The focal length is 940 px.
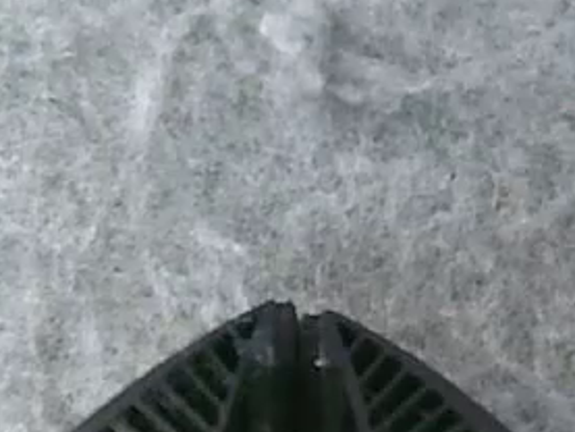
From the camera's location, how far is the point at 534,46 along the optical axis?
0.173 metres

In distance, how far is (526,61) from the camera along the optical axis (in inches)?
6.82

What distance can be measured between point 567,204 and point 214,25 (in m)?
0.076

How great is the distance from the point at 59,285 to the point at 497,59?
9.5 cm

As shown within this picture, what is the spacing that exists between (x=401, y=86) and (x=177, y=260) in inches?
2.15

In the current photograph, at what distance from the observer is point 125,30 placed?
0.188 metres

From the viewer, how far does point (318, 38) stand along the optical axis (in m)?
0.180

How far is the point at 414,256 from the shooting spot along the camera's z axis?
0.577 feet

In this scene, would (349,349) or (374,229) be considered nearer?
(349,349)

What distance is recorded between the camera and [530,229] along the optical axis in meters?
0.172

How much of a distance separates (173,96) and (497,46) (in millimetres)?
63

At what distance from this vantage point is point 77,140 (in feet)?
0.620

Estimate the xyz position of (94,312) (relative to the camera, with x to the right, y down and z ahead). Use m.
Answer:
(-0.037, 0.019, 0.186)

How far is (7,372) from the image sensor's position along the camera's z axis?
18.9 cm

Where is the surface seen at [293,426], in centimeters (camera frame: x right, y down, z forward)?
(0.1, 2.9, 13.0)

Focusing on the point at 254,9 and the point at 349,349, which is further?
the point at 254,9

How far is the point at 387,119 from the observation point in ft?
0.582

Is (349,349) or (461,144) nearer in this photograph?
(349,349)

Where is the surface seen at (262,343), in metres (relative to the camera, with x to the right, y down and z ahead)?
(-0.003, 0.017, 0.124)

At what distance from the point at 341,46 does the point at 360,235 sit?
36 millimetres

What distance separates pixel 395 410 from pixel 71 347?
9.0 centimetres
